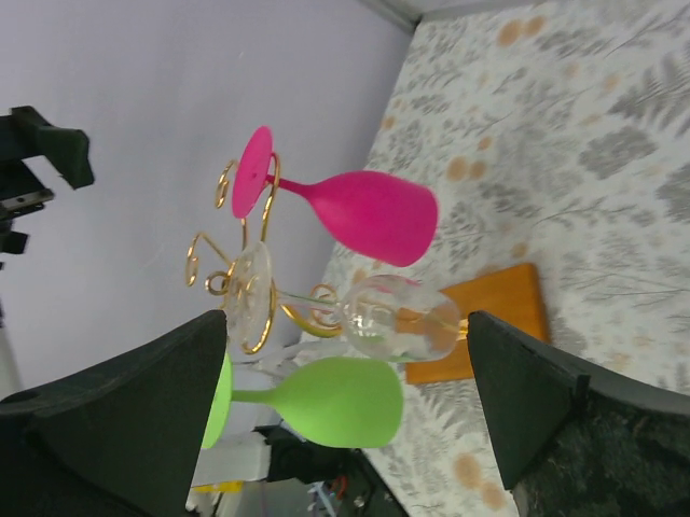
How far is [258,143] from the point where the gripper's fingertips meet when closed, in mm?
227

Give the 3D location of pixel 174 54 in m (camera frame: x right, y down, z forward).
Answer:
(-0.279, -0.334, 0.668)

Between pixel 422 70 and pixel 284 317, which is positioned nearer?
pixel 422 70

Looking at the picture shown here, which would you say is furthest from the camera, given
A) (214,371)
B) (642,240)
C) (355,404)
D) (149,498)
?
(642,240)

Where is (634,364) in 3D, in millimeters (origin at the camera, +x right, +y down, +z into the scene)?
(270, 96, 394)

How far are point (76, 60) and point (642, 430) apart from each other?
77.8 centimetres

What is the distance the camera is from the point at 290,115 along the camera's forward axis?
0.790 metres

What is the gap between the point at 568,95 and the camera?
1.656ft

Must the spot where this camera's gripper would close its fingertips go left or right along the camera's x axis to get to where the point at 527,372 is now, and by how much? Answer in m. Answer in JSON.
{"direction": "right", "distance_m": 0.042}

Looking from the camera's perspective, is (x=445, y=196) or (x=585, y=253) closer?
(x=585, y=253)

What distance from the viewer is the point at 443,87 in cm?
69.4

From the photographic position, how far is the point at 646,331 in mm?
391

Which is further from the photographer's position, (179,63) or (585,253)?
(179,63)

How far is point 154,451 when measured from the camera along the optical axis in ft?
0.302

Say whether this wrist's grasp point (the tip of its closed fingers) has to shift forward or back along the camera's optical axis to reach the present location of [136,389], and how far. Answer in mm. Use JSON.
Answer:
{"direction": "back", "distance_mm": 65}

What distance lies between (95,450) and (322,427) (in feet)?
1.037

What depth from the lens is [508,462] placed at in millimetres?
110

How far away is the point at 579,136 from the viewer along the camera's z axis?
0.484 m

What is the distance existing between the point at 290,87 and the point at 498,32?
36.3 cm

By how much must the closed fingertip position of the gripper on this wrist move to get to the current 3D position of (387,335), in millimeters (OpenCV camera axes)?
(31, 38, 181)

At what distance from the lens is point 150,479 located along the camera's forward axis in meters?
0.090

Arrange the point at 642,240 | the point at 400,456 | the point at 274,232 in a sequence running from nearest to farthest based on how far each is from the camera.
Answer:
the point at 642,240 → the point at 400,456 → the point at 274,232

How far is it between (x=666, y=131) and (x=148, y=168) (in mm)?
717

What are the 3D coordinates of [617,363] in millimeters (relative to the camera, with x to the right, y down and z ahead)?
(261, 98, 406)

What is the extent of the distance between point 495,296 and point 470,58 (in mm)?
389

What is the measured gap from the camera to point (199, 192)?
76.1 centimetres

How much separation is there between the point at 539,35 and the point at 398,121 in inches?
10.96
